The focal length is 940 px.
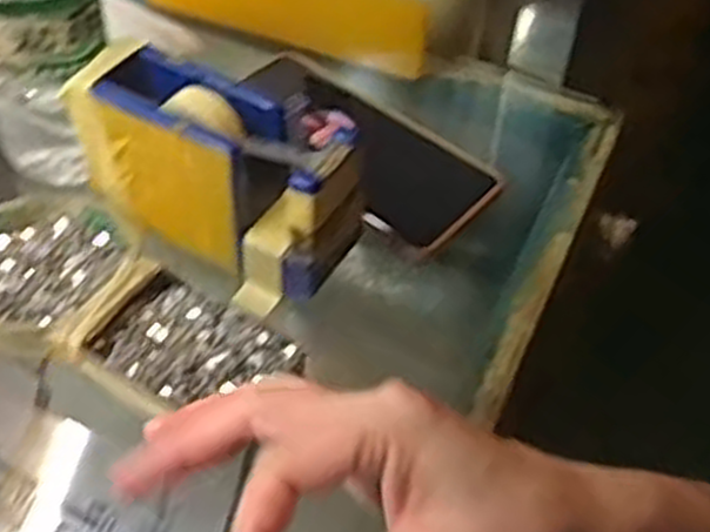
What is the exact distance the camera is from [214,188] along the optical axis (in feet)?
1.461

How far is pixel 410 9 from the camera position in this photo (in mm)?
569

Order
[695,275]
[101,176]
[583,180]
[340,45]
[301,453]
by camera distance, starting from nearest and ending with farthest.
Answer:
1. [301,453]
2. [101,176]
3. [583,180]
4. [340,45]
5. [695,275]

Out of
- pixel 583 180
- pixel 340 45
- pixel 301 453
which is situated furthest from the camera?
pixel 340 45

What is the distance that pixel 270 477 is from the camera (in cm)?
28.1

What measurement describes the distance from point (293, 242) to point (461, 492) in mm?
179

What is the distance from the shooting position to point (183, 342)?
17.19 inches

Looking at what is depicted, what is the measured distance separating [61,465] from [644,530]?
0.202 metres

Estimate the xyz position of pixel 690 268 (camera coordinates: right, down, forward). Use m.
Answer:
(0.409, 0.003, 1.128)

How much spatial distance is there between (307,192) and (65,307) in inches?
5.18

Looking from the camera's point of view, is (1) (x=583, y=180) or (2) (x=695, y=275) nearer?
(1) (x=583, y=180)

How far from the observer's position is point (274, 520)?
0.277 metres

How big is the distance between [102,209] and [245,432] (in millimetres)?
210

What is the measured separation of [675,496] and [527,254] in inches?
8.19

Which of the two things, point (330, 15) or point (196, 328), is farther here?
point (330, 15)

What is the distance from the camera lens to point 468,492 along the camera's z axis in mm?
280

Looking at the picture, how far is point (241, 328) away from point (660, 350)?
0.868m

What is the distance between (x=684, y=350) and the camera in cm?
116.4

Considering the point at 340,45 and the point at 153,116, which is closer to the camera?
the point at 153,116

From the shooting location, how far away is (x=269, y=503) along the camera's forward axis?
278 millimetres

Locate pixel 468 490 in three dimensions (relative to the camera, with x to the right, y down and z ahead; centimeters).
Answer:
(3.4, 6.8, 28.0)

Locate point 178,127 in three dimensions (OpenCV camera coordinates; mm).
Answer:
(-78, -61, 426)

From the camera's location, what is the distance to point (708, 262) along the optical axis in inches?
43.65
